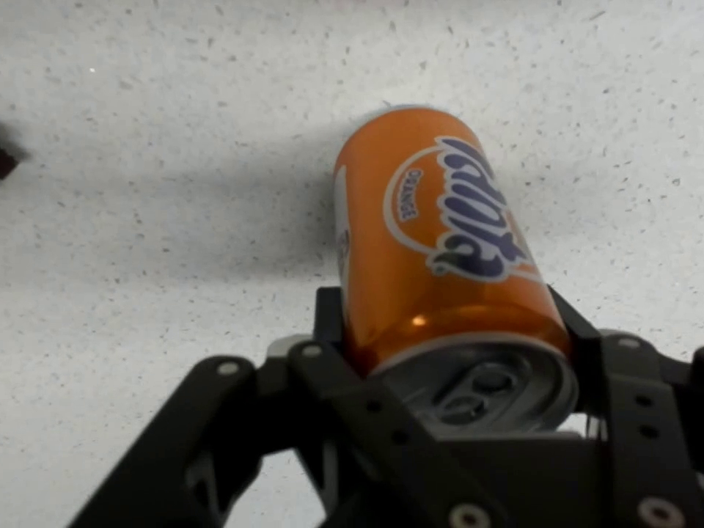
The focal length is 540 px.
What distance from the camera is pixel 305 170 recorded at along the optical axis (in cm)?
20.3

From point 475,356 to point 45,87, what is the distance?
0.526 feet

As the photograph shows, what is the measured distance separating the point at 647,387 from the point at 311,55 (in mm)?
135

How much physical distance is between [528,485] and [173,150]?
16.2 cm

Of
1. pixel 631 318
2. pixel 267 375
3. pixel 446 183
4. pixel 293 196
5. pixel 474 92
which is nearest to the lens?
pixel 267 375

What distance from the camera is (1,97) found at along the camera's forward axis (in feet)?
0.57

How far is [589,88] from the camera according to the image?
0.19 m

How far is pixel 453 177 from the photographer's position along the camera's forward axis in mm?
158

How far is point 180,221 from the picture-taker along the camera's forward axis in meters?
0.21

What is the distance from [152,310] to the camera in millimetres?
248

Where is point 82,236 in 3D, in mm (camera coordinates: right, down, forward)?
(-111, -11, 216)

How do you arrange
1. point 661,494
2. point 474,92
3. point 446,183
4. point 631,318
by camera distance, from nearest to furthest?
point 661,494, point 446,183, point 474,92, point 631,318

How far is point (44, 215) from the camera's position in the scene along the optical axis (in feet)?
0.68

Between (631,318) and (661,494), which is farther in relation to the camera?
(631,318)

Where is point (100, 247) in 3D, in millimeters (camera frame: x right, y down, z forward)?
(-105, -7, 221)

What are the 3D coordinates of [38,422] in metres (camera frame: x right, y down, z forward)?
(-0.180, 0.091, 0.303)

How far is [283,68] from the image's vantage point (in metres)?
0.18

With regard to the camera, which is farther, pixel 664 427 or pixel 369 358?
pixel 369 358

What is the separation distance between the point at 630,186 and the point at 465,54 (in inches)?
3.70

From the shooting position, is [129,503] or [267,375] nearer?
[129,503]

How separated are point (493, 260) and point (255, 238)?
0.12 m

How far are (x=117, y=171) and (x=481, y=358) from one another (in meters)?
0.15

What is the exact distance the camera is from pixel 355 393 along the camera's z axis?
3.86 inches
